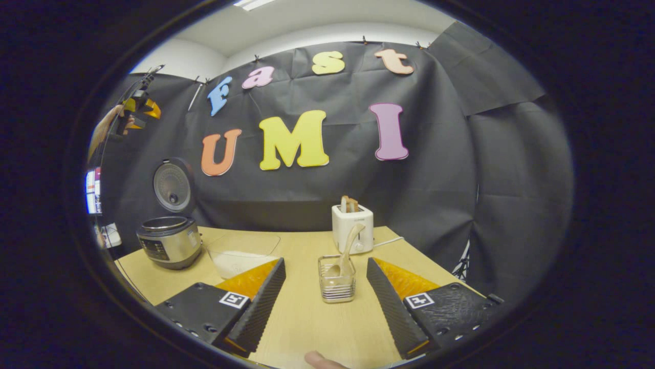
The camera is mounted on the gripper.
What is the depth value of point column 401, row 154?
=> 0.664 meters
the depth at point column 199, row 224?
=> 0.922 meters
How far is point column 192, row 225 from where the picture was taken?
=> 0.441 meters
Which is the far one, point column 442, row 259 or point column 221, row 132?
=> point column 221, row 132
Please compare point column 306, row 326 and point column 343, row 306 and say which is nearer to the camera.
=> point column 306, row 326
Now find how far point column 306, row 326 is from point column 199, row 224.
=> 1.082 meters
